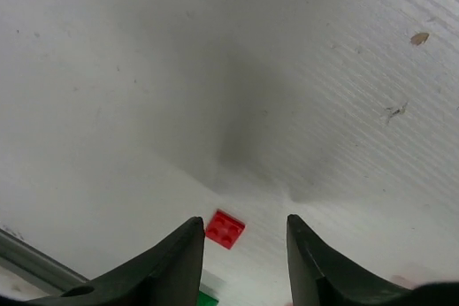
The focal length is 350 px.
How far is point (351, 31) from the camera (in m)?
0.123
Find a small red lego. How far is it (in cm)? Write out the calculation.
Location: (225, 228)
Opposite edges: (210, 221), (238, 237)
Size in pixels = √((238 - 210)² + (237 - 221)²) = 32 px
Physical size ≈ 1.6 cm
Depth = focal length · physical size / size in pixels = 350 · 1.6 / 32 = 17.5 cm
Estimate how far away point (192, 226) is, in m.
0.127
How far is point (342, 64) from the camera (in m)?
0.129
